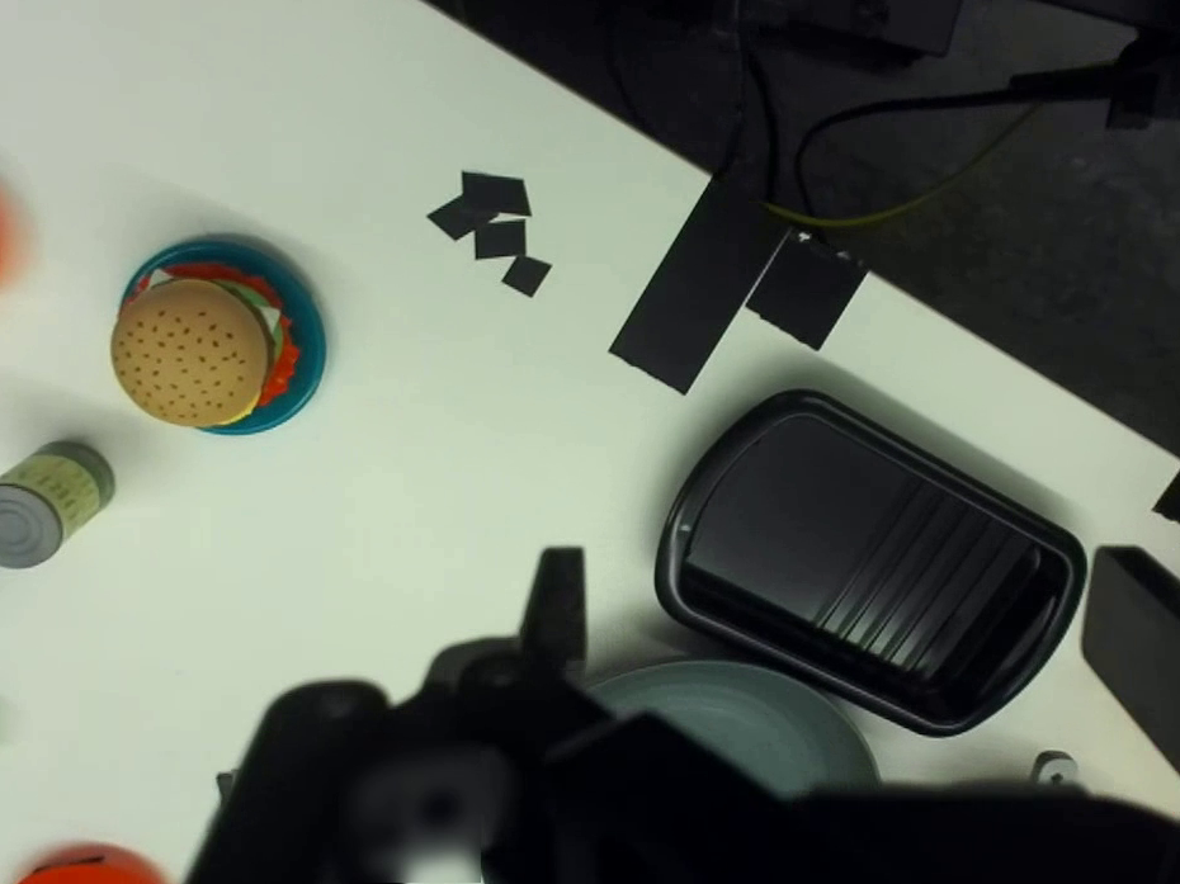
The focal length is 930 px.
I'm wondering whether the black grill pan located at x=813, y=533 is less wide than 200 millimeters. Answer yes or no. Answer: Yes
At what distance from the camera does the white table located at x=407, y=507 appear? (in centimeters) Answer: 52 centimeters
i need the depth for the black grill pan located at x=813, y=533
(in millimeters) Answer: 546 millimeters
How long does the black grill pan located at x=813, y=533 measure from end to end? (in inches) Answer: 9 inches
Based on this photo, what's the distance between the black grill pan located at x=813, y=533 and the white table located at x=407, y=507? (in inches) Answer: 9 inches
